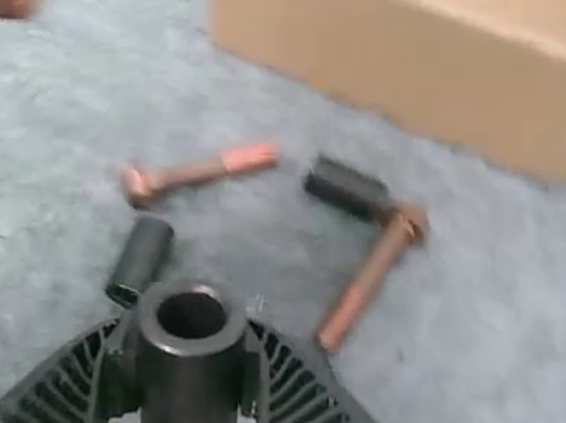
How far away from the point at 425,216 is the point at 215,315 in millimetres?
177

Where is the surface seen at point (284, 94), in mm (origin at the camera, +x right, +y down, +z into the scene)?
(1, -59, 329)

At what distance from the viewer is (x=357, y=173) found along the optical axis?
28.8 cm

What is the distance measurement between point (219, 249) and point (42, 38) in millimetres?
152

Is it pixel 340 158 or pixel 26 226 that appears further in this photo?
pixel 340 158

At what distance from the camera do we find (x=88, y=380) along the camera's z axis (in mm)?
107

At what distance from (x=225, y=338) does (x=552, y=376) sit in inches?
7.65

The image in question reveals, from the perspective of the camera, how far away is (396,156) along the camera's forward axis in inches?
12.49

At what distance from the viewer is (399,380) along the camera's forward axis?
25.4 centimetres

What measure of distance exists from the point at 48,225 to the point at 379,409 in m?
0.151

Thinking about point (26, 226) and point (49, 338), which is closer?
point (49, 338)

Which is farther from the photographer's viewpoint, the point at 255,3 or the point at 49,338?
the point at 255,3

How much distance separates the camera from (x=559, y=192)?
12.58 inches

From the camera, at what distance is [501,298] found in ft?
0.925

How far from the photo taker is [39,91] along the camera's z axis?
0.306 meters

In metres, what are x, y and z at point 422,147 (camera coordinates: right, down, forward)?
(0.066, -0.031, 0.323)

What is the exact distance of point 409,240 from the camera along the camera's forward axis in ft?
0.951

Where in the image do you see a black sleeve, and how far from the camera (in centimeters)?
[189,383], 11.3 centimeters
